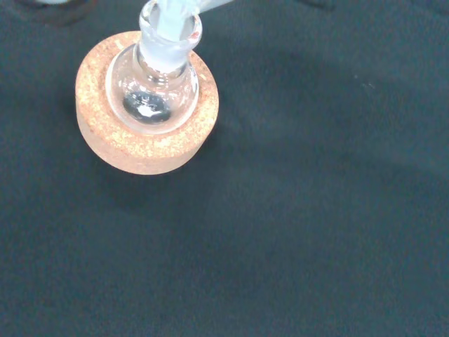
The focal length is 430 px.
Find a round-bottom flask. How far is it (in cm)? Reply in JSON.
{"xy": [151, 80], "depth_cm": 21.7}
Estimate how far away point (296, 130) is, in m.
0.294
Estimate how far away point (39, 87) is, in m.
0.248
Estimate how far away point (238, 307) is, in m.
0.245
